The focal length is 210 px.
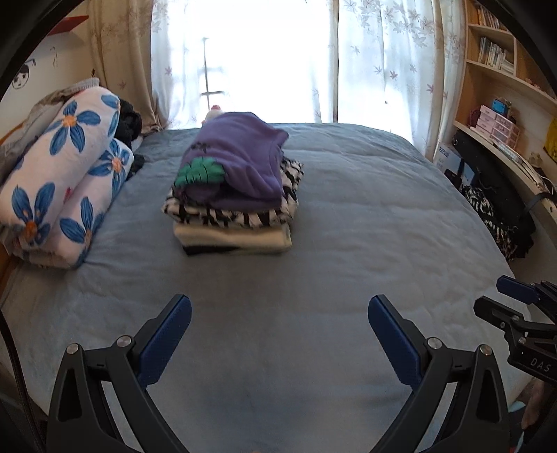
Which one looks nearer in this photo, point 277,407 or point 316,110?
point 277,407

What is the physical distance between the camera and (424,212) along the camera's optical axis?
24.07 inches

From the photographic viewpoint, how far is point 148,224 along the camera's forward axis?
1.842 feet

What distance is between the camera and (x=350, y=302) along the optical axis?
40.7cm

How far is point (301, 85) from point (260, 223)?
1009 mm

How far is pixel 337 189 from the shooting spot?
66.9 centimetres

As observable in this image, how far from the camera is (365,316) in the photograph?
0.383 m

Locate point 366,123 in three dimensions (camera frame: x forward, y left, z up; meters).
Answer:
(1.120, -0.548, 0.696)

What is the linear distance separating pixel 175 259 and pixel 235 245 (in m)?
0.160

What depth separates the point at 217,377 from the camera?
11.93 inches

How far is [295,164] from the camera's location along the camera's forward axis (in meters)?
0.541

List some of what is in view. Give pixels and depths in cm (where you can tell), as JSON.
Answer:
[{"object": "grey bed", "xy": [348, 216], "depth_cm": 58.7}, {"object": "rolled floral quilt", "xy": [63, 174]}]

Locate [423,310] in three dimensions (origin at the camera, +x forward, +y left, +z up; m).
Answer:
(0.375, -0.322, -0.163)

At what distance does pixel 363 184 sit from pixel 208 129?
531 mm

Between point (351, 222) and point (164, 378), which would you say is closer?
point (164, 378)

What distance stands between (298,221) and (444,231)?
1.618ft

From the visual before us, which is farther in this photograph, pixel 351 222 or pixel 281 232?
pixel 351 222

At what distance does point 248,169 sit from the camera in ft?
1.290
